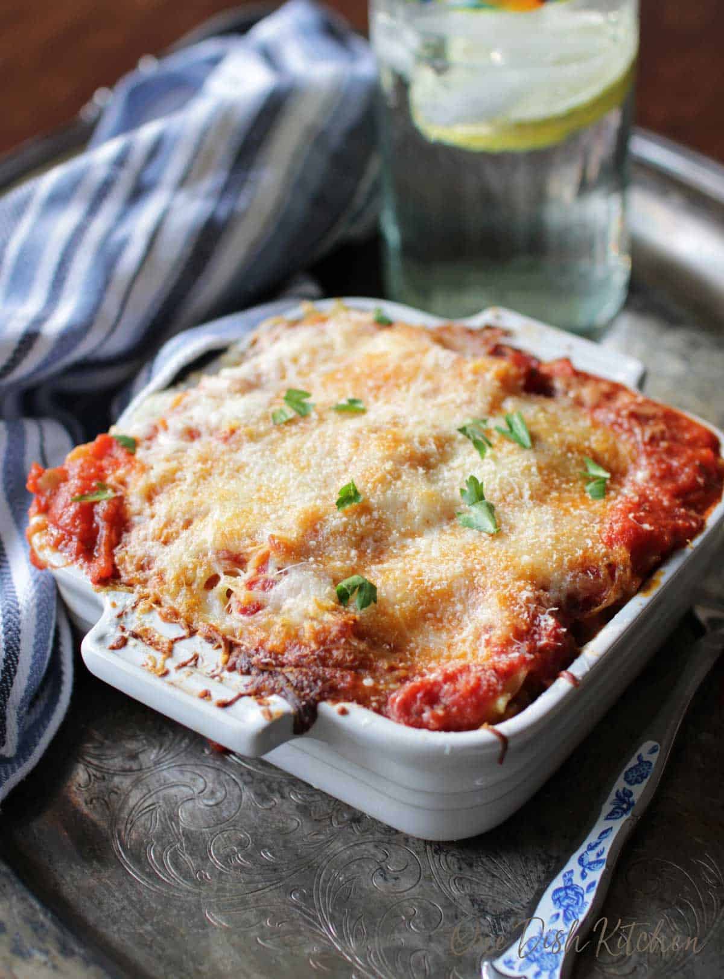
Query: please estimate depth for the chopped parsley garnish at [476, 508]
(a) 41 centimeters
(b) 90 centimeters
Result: a
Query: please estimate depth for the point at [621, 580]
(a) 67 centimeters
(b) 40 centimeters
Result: b
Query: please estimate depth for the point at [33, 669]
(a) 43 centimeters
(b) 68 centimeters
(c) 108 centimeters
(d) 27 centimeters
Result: a
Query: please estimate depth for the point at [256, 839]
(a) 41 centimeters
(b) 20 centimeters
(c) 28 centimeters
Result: a
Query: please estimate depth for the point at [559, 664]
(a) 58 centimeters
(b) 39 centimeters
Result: b
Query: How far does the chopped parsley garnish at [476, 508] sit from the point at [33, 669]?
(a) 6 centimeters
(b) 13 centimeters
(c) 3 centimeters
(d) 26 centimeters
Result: b
